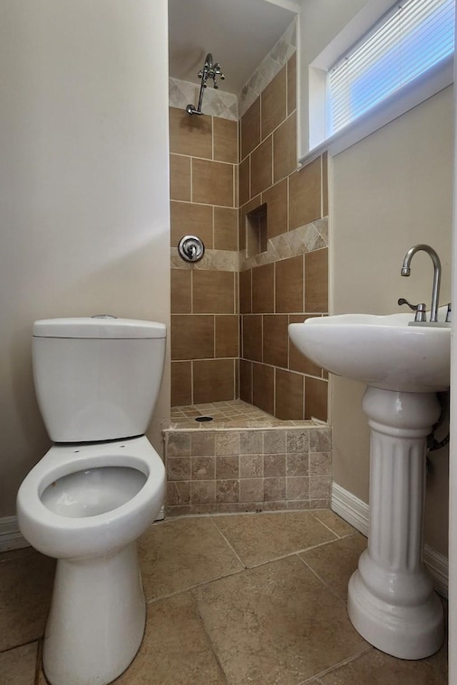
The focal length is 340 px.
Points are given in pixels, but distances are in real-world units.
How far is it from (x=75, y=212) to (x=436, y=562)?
175cm

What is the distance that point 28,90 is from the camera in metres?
1.18

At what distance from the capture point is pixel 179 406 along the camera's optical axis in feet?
7.16

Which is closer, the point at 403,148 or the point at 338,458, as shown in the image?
the point at 403,148

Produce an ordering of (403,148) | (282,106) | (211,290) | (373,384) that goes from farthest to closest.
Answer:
(211,290) > (282,106) > (403,148) > (373,384)

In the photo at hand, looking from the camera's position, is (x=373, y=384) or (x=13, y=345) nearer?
(x=373, y=384)

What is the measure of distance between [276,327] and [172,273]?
0.76 m

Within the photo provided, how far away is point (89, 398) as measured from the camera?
3.69ft

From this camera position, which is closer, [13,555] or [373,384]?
[373,384]

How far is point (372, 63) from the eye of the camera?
1417mm

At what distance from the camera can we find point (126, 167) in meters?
1.34

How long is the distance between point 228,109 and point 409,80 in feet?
4.79

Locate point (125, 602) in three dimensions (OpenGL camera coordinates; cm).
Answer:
(-26, -64, -89)

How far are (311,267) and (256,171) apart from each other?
0.86m

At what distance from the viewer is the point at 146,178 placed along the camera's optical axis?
1380 millimetres

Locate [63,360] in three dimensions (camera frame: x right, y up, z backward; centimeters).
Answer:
(-54, -5, -109)

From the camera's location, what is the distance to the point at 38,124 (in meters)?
1.20

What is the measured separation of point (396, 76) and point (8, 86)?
1.50 m

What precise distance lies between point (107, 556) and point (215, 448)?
0.70 metres

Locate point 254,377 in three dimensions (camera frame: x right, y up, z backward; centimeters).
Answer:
(16, -21, -222)

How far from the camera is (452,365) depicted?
535 mm

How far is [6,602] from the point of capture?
1.05 metres

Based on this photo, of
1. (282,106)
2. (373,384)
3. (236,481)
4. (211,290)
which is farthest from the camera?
(211,290)
